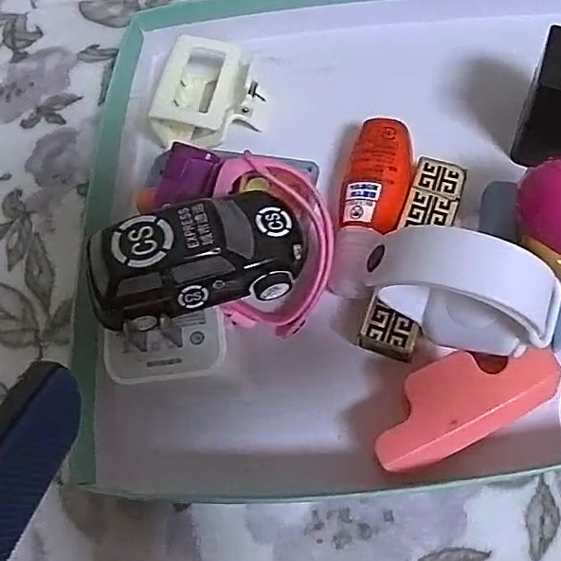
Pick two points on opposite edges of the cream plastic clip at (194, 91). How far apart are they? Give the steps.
Physical span ≈ 4.9 cm
Edges: (155, 90), (263, 94)
Apparent span = √((263 - 155)² + (94 - 90)²) = 108 px
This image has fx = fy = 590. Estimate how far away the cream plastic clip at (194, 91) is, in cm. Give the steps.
Depth = focal length × physical span / apparent span = 590 × 4.9 / 108 = 26.8 cm
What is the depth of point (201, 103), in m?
0.255
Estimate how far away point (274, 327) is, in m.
0.224
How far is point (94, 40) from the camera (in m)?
0.326
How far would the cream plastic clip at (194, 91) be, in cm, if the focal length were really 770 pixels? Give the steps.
Depth = focal length × physical span / apparent span = 770 × 4.9 / 108 = 34.9 cm
